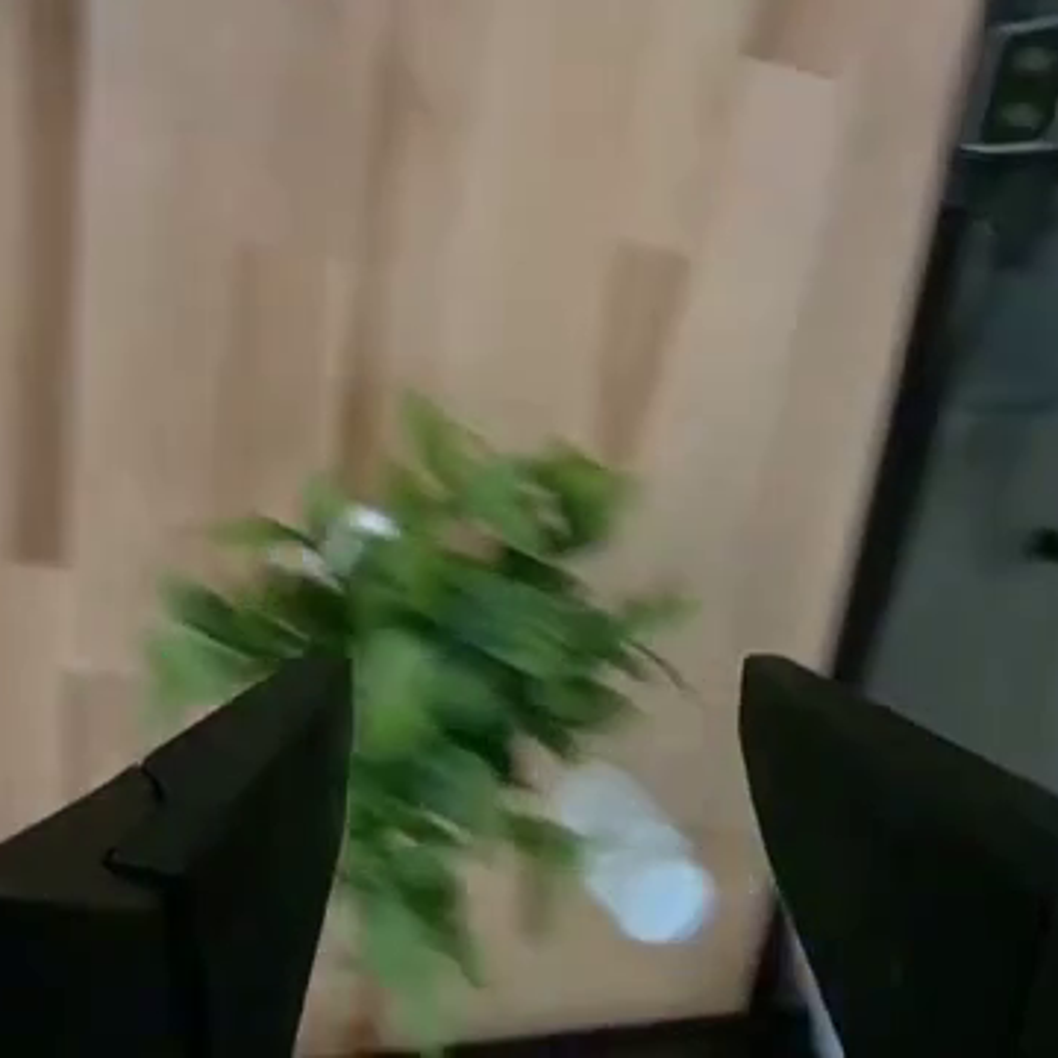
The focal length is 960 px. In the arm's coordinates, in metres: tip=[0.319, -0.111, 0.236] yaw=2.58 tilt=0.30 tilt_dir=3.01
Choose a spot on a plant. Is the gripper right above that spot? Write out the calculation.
Plant: pixel (407, 648)
Going straight down, the gripper lands at: (318, 444)
Gap right in the image: about 0.004 m
Gap up in the image: about -0.032 m
Image right, in the arm's axes = (cos(yaw), sin(yaw)) = (cos(2.58), sin(2.58)) = (-0.846, 0.533)
Image up, in the arm's axes = (-sin(yaw), cos(yaw)) = (-0.533, -0.846)
Move = gap right * image right + gap up * image up = 0.004 * (-0.846, 0.533) + (-0.032) * (-0.533, -0.846) = (0.014, 0.029) m
Target = tip + move = (0.319, -0.111) + (0.014, 0.029) = (0.333, -0.082) m
Length of the move = sqrt(0.014^2 + 0.029^2) = 0.032 m
Lined up (within 0.02 m)? 0.032 >= 0.02, so no
